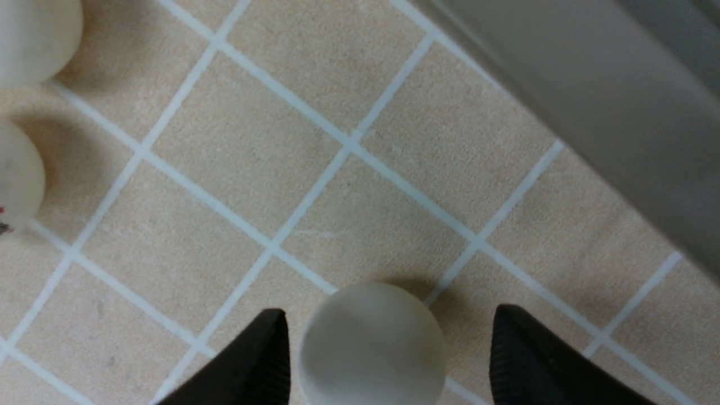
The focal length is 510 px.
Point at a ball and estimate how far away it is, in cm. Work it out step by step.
Position in the image: (371, 359)
Opposite edges: (300, 343), (443, 343)
Span in pixels = 443 - 300 = 143 px
Physical span ≈ 3.7 cm
Distance from the camera = focal length × physical span / span in pixels = 510 × 3.7 / 143 = 13.2 cm
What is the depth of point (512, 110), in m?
0.146
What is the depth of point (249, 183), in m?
0.153
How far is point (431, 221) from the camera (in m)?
0.152
